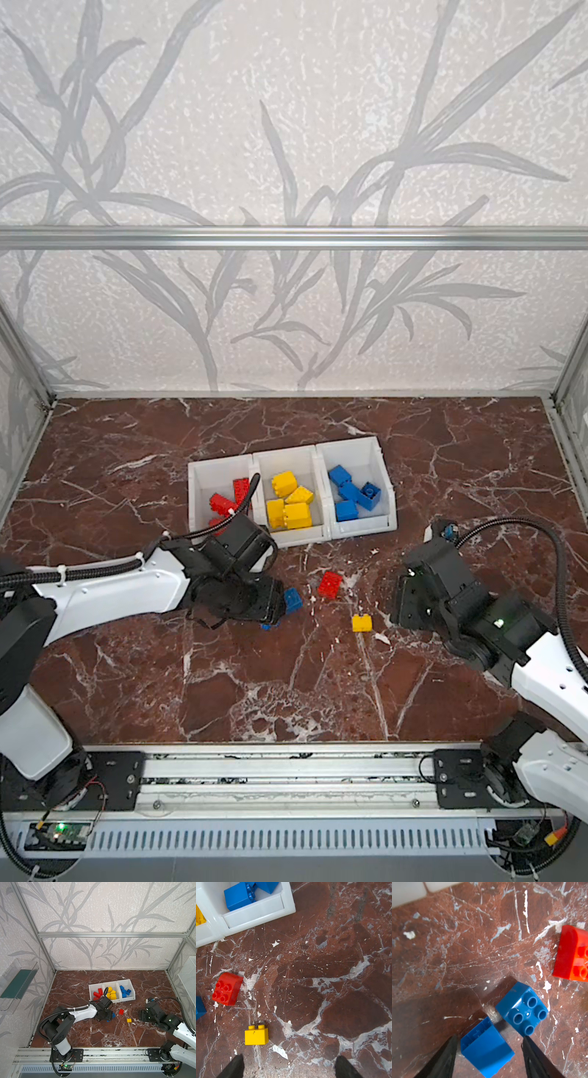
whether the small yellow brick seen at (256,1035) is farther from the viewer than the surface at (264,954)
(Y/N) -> N
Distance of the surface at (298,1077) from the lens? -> 20.0 centimetres
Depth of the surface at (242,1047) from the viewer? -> 22.2 centimetres
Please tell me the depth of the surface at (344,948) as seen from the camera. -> 21.4 centimetres
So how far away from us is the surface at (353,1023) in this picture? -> 19.7 centimetres
